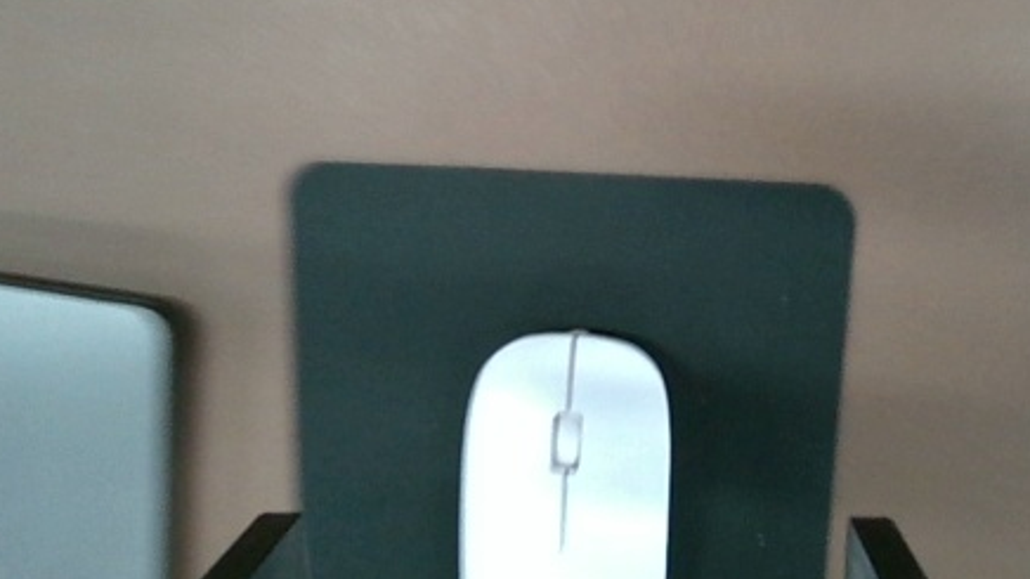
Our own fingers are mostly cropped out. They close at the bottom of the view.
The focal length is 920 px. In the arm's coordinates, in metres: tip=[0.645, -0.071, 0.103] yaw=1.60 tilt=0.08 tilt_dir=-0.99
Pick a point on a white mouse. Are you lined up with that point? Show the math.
White mouse: at (565, 433)
Going straight down, the gripper lands at: (618, 404)
Error right in the picture: about -0.014 m
Error up in the picture: about -0.009 m
Picture right, in the arm's axes = (cos(yaw), sin(yaw)) = (cos(1.60), sin(1.60)) = (-0.029, 1.000)
Picture up, in the arm's axes = (-sin(yaw), cos(yaw)) = (-1.000, -0.029)
Move = error right * picture right + error up * picture up = -0.014 * (-0.029, 1.000) + (-0.009) * (-1.000, -0.029) = (0.009, -0.014) m
New position = tip + move = (0.645, -0.071) + (0.009, -0.014) = (0.654, -0.085) m
Distance to move = sqrt(0.009^2 + (-0.014)^2) = 0.017 m
Lined up (within 0.02 m)? 0.017 < 0.02, so yes
